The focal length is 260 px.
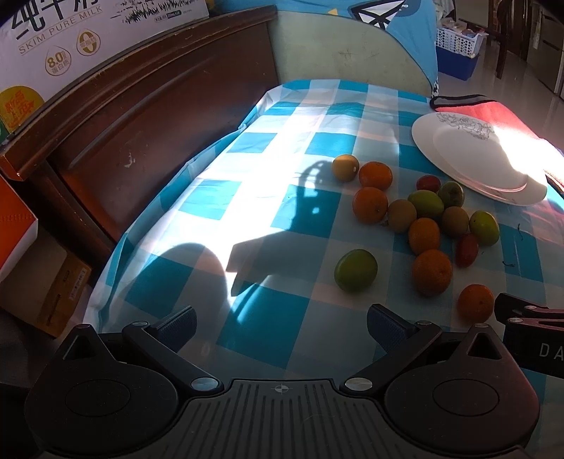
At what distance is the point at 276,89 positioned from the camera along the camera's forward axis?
0.441 meters

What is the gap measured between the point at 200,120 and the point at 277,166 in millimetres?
124

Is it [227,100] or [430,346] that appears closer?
[430,346]

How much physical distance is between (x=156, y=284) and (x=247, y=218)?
10.9cm

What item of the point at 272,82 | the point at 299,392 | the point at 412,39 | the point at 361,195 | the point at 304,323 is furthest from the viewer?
the point at 272,82

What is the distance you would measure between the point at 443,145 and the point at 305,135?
187 mm

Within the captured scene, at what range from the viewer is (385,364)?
6.7 cm

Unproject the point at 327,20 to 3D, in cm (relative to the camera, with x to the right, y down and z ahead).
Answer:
(8.0, -40.2, 34.2)

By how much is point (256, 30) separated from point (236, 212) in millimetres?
340

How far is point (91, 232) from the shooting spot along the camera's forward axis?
211 millimetres

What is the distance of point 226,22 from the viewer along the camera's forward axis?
0.255m

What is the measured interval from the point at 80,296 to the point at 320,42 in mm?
602

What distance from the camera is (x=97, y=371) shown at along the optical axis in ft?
0.179

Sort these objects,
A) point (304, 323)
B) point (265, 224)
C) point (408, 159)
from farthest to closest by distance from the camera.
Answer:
point (408, 159) → point (265, 224) → point (304, 323)

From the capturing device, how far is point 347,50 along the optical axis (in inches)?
15.03

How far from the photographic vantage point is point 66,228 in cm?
24.9

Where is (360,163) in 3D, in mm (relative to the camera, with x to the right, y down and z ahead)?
(87, -91, 279)

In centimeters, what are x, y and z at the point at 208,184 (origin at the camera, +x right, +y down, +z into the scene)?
(-8.9, -7.1, 29.9)

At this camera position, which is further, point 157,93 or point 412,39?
point 412,39

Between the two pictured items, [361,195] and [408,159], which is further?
[408,159]

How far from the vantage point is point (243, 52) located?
33.3 cm

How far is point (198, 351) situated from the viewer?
18.3 cm

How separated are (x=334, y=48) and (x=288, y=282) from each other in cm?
44.5
